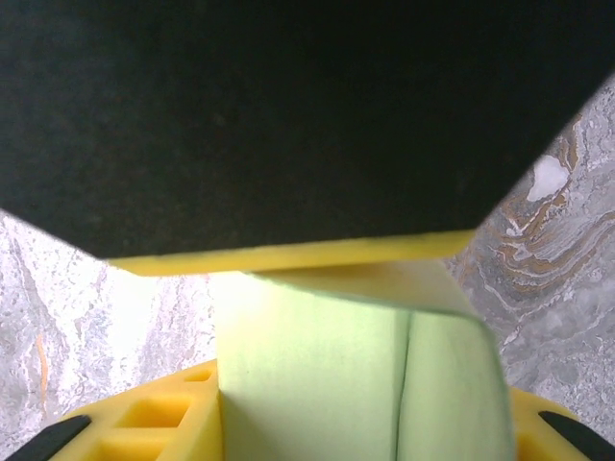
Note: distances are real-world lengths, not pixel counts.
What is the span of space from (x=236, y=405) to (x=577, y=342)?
18.4 cm

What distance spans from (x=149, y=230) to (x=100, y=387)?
183 mm

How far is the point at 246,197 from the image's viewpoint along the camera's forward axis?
3.1 centimetres

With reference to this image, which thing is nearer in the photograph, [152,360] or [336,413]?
[336,413]

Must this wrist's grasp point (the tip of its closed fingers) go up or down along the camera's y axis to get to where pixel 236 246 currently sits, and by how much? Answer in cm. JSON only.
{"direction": "up", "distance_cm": 3.4}

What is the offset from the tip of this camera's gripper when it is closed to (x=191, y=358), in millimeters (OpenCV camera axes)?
(-57, 25, 84)

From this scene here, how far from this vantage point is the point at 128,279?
0.562 feet

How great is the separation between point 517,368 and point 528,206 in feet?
0.26

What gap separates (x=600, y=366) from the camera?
0.18 metres

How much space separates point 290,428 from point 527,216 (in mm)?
154

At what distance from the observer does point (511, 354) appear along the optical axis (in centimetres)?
18.1

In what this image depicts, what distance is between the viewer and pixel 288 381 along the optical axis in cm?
6.6

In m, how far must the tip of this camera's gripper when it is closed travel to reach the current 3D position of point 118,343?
0.12

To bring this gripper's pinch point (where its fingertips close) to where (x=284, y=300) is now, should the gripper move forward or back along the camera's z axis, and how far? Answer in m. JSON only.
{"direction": "back", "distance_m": 0.029}

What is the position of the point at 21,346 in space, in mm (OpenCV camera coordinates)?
(-135, 54, 174)

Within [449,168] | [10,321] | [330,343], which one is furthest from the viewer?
[10,321]

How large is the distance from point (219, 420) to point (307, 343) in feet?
0.07

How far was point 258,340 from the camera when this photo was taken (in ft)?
0.22

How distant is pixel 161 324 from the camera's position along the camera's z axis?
0.17 m

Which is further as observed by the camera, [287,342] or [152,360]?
[152,360]

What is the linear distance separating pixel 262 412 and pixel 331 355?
0.66 inches

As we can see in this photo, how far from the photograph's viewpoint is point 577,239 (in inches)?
6.84

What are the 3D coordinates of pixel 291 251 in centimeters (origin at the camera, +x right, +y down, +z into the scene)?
(-0.2, 0.2, 3.6)

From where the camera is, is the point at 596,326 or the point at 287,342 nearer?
the point at 287,342

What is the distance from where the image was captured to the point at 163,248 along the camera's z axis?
0.04m

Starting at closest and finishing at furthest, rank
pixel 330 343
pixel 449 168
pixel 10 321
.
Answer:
1. pixel 449 168
2. pixel 330 343
3. pixel 10 321

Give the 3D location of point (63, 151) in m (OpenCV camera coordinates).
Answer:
(-0.019, -0.006, 0.029)
